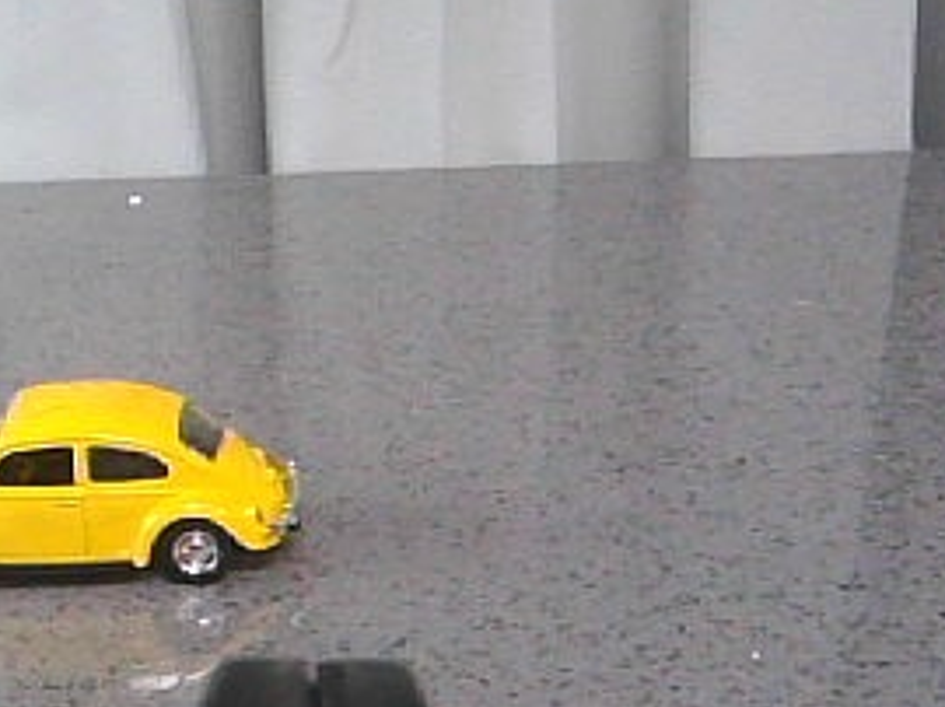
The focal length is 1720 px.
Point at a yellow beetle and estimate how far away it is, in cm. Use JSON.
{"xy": [99, 470], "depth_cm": 39.9}
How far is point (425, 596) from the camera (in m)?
0.394
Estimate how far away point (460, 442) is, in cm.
47.2
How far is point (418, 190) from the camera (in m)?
0.704
